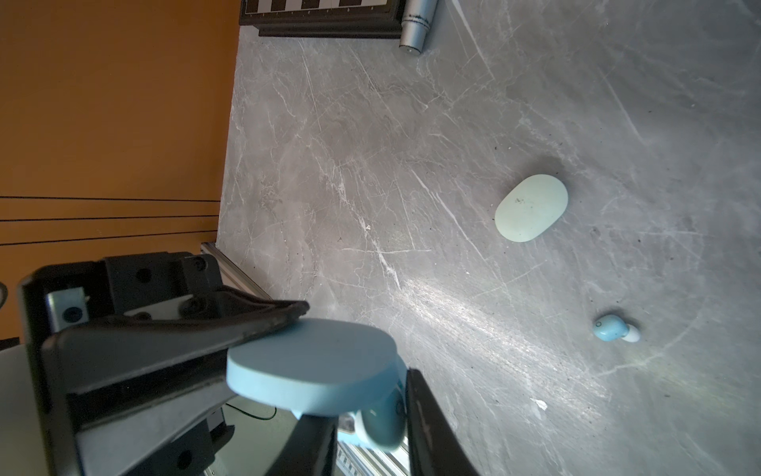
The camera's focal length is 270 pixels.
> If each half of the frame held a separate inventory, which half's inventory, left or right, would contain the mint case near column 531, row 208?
right
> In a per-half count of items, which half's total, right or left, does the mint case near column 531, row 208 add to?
right
